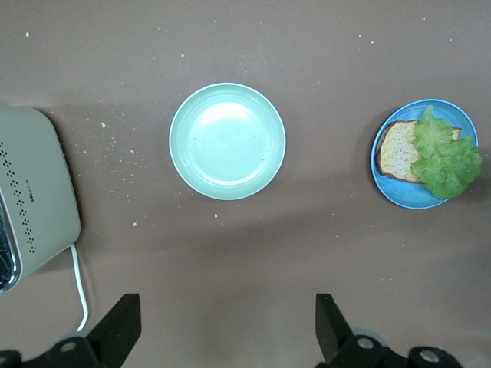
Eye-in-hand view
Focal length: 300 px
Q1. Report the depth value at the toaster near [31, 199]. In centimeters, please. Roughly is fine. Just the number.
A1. 40

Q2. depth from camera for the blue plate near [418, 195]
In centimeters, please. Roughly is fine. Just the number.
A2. 56

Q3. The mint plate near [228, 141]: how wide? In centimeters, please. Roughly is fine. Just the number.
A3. 20

